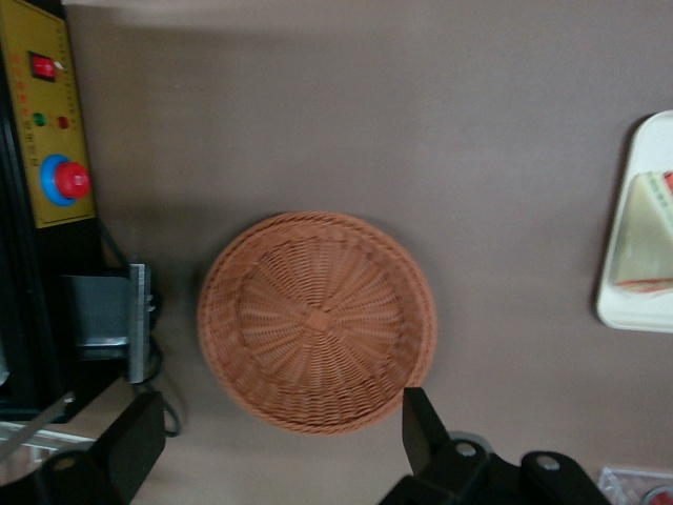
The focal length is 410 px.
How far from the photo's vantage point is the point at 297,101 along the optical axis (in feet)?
1.61

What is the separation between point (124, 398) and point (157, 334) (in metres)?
0.12

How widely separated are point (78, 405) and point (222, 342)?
18.2 cm

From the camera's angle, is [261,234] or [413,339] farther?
[413,339]

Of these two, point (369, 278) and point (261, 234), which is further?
point (369, 278)

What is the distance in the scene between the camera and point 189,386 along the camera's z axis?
23.24 inches

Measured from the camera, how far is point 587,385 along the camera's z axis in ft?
1.81

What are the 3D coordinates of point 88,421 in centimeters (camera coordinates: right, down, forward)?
(-38.4, 25.0, 62.0)

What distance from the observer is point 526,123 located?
481mm

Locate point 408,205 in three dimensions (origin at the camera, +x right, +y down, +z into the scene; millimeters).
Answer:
(86, -65, 511)

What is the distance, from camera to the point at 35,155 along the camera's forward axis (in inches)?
16.82

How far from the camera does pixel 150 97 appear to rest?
501 mm

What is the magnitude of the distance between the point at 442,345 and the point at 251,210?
1.017 ft

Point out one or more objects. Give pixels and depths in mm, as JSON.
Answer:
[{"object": "basket", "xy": [314, 321], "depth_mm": 541}]

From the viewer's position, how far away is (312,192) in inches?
20.25

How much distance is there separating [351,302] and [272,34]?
1.111ft

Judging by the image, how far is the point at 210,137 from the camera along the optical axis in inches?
19.99

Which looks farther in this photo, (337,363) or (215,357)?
(337,363)
